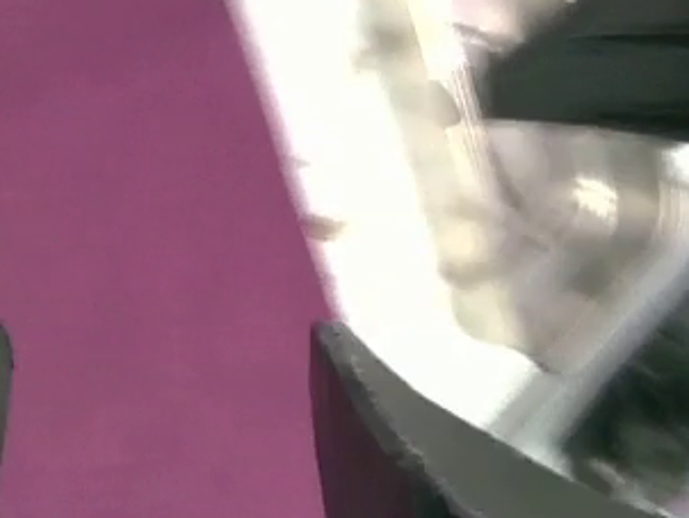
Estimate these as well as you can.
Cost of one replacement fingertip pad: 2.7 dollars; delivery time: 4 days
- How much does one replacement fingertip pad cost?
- One replacement fingertip pad costs 2.7 dollars.
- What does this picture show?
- It shows a blurry close-up of a purple-pink surface with a bright white edge, next to some indistinct beige and grey clutter and dark parts that are probably the gripper's.
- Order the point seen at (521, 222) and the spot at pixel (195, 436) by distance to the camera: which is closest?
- the spot at pixel (195, 436)
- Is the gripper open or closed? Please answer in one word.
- Open
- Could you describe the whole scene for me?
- A flat, plain purple-pink surface fills the left side, with a bright white strip running along its edge. To the right is a blurry jumble of beige, grey and shiny shapes that are hard to make out, with a dark object at the top right. A dark grey piece, probably part of the gripper, juts in from the bottom, and a sliver of something dark shows at the left edge.
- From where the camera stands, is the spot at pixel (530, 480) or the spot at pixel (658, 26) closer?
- the spot at pixel (530, 480)
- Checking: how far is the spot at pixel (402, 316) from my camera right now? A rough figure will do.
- 42 cm
